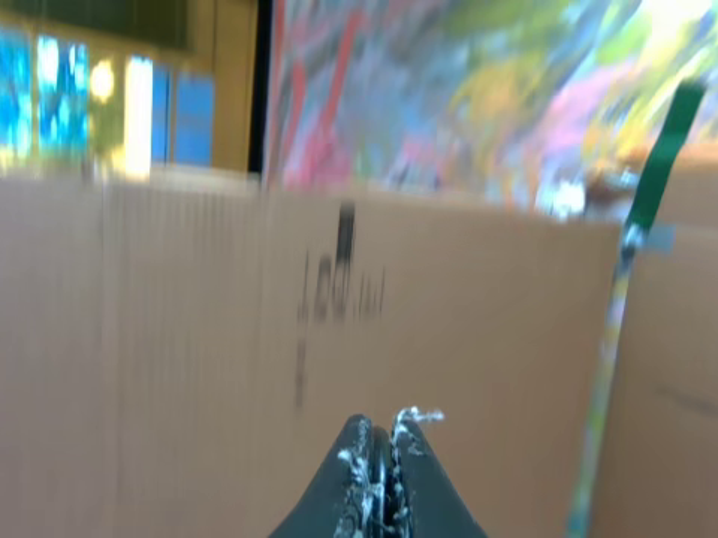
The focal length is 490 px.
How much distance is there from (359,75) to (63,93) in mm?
1074

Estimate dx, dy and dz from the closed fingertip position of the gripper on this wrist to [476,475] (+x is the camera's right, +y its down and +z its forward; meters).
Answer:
(0.172, 0.279, 0.626)

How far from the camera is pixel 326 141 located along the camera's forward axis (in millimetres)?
1707

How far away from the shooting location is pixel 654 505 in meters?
0.856

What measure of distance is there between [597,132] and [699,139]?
0.181m

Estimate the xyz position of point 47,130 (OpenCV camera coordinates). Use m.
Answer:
(-1.100, -0.489, 1.778)

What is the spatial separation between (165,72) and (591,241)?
1760 millimetres

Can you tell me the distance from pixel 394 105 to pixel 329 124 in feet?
1.134

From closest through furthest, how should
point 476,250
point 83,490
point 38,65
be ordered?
1. point 83,490
2. point 476,250
3. point 38,65

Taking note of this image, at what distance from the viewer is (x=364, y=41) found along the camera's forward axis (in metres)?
1.526

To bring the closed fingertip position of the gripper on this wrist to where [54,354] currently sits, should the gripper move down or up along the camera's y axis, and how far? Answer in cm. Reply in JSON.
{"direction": "down", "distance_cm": 3.4}

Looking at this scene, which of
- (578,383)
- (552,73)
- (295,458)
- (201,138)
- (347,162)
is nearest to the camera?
(295,458)

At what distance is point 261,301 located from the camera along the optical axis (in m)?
0.489

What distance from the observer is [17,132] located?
5.697 ft

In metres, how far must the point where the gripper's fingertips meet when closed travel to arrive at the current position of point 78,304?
0.383

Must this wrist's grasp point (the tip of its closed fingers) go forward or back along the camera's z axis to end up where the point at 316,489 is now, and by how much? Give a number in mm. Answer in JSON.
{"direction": "back", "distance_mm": 30}

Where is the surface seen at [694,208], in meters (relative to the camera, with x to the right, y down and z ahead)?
(0.571, -0.103, 0.786)

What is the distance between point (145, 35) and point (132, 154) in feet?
1.468

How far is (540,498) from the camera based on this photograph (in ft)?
2.742

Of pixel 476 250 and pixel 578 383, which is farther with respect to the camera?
pixel 578 383

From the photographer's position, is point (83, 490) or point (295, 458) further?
point (295, 458)

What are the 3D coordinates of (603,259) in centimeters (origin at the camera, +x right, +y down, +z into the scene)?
(42.5, -1.7, 81.7)

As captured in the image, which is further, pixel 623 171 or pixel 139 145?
pixel 139 145

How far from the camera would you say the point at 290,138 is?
1920 mm

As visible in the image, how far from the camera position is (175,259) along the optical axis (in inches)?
17.28

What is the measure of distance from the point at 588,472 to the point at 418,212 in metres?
0.720

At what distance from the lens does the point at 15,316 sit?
0.381 metres
